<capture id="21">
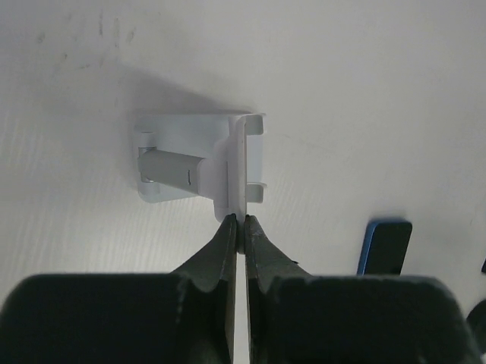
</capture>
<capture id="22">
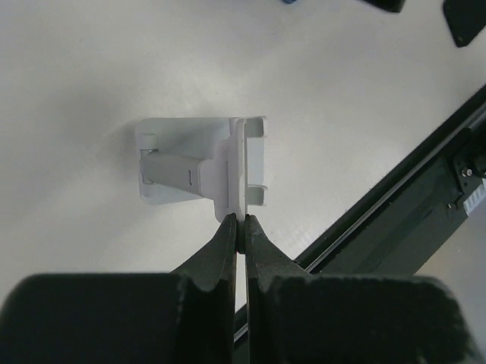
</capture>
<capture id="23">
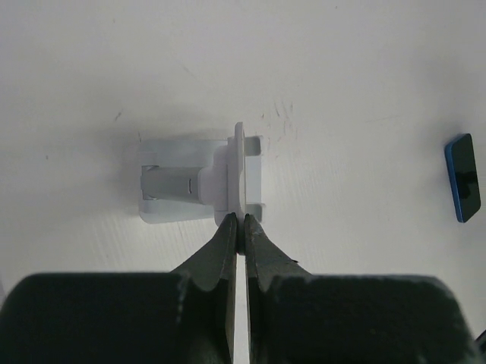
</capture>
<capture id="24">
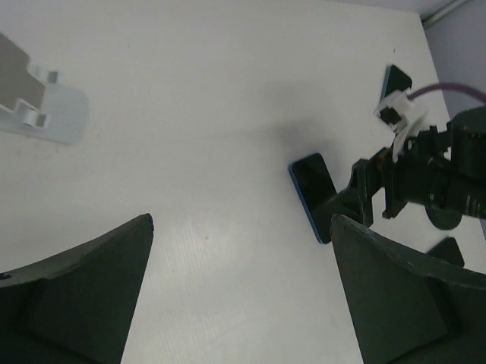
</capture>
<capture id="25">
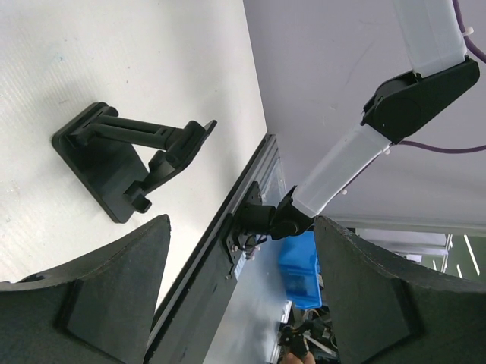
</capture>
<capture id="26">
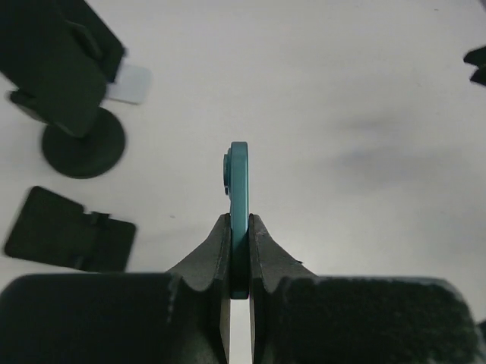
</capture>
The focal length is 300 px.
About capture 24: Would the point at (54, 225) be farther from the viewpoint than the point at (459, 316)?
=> Yes.
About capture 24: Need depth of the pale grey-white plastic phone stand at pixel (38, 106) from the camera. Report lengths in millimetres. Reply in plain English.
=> 307 mm, roughly.
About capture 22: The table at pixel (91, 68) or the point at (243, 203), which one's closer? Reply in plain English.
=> The point at (243, 203) sits closer.
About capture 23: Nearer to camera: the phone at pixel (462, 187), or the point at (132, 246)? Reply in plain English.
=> The point at (132, 246) is closer to the camera.
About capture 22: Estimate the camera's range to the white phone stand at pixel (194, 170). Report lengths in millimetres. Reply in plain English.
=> Depth: 174 mm.
